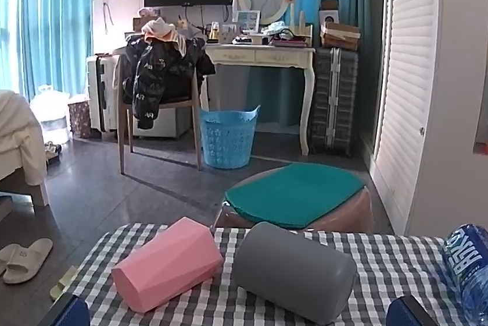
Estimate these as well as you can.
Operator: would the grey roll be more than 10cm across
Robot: no
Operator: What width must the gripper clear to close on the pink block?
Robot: 5.8cm
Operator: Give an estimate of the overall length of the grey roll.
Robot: 11.3cm
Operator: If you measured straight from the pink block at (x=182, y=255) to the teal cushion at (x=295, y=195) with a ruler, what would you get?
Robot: 39.2cm
